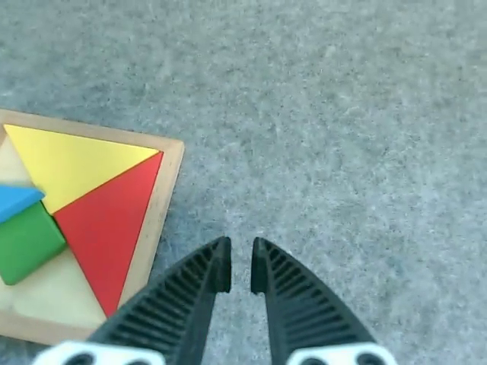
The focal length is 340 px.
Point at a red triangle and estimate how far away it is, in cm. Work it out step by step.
Position in the image: (100, 224)
Edge pixels: (57, 211), (138, 235)
Span in the image = √((138 - 57)² + (235 - 211)²) = 84 px
Actual span ≈ 4.7 cm
Distance = focal length × actual span / span in the image = 340 × 4.7 / 84 = 19.0 cm
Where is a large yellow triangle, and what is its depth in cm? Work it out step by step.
Position in the image: (66, 165)
Edge pixels: (70, 202), (81, 137)
Span in the image = √((81 - 70)² + (202 - 137)²) = 66 px
Actual span ≈ 4.0 cm
Distance = focal length × actual span / span in the image = 340 × 4.0 / 66 = 20.6 cm
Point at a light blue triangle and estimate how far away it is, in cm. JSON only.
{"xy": [16, 198], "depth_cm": 18.5}
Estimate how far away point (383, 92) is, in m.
0.230
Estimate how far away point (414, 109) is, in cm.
22.6
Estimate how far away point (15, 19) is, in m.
0.248
